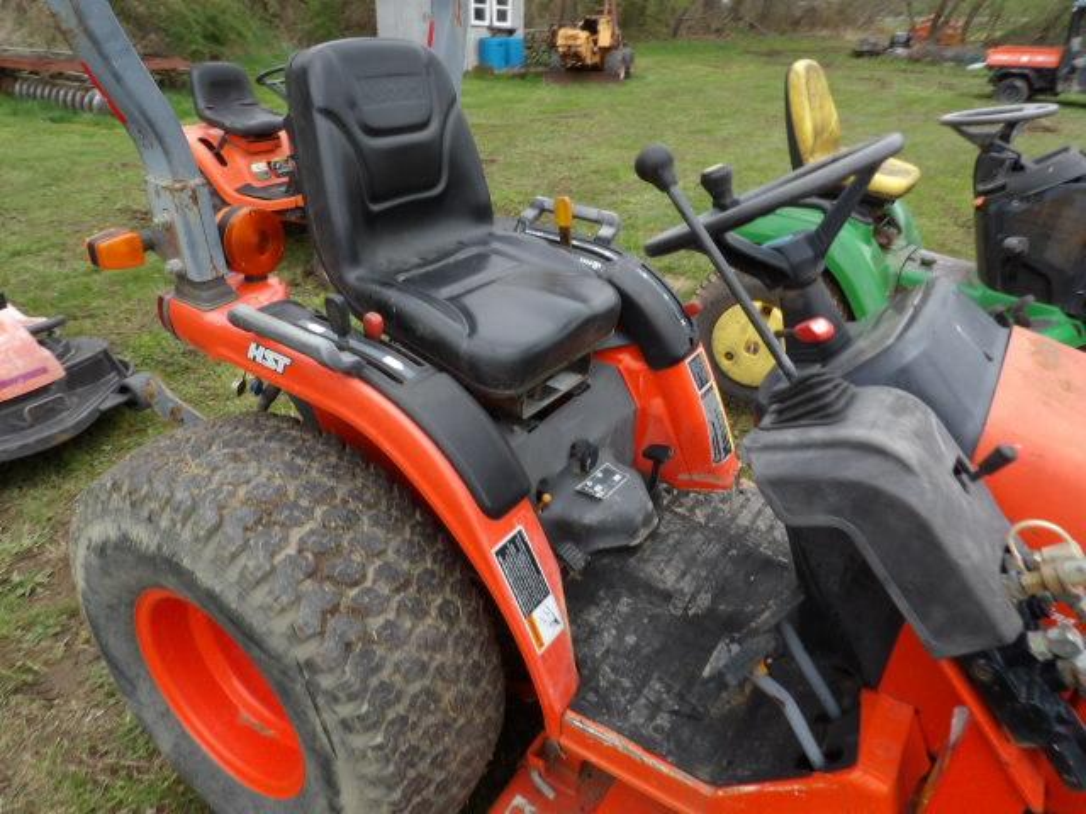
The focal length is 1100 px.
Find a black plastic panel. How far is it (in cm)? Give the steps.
Pixel: (442, 421)
Endpoints: (279, 302), (526, 496)
Span in the image = √((526 − 279)² + (496 − 302)²) = 314 px
Physical span ≈ 46.5 cm
Distance = focal length × physical span / span in the image = 1100 × 46.5 / 314 = 162.9 cm
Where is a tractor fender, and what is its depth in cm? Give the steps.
Pixel: (418, 472)
Endpoints: (170, 299), (577, 679)
Span in the image = √((577 − 170)² + (679 − 299)²) = 557 px
Physical span ≈ 83.1 cm
Distance = focal length × physical span / span in the image = 1100 × 83.1 / 557 = 164.1 cm
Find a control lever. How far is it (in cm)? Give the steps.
Pixel: (669, 183)
Endpoints: (645, 148), (794, 380)
Span in the image = √((794 − 645)² + (380 − 148)²) = 276 px
Physical span ≈ 38.2 cm
Distance = focal length × physical span / span in the image = 1100 × 38.2 / 276 = 152.2 cm
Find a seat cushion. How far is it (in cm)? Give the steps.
Pixel: (498, 311)
Endpoints: (355, 304), (616, 314)
Span in the image = √((616 − 355)² + (314 − 304)²) = 261 px
Physical span ≈ 44.3 cm
Distance = focal length × physical span / span in the image = 1100 × 44.3 / 261 = 186.7 cm
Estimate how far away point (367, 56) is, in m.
2.016
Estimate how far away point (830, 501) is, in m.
1.293
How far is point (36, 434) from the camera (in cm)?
257.7
